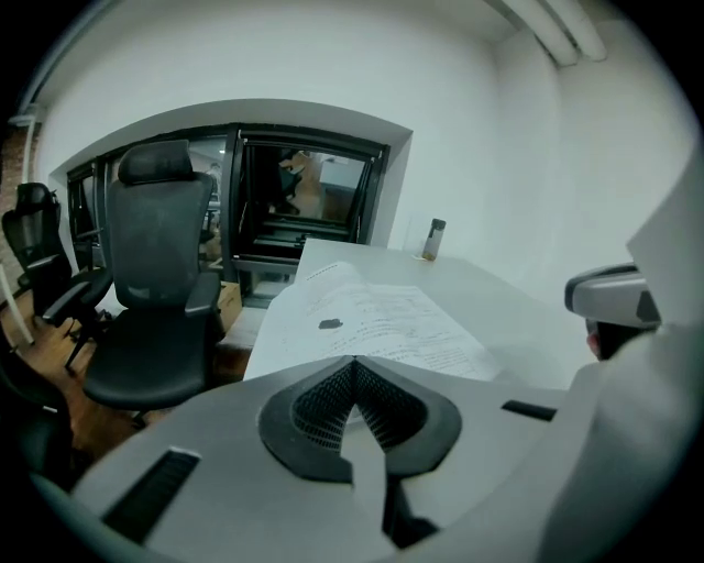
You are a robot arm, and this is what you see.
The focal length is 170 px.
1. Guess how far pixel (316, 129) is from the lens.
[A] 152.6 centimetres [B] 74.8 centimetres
[B] 74.8 centimetres
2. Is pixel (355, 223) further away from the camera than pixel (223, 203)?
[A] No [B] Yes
[B] Yes
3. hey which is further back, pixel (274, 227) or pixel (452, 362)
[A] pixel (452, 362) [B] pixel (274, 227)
[B] pixel (274, 227)
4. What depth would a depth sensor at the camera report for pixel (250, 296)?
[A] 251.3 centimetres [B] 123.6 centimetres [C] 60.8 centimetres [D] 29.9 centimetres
[B] 123.6 centimetres
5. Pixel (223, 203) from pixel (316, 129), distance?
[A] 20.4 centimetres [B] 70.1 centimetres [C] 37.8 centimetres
[B] 70.1 centimetres
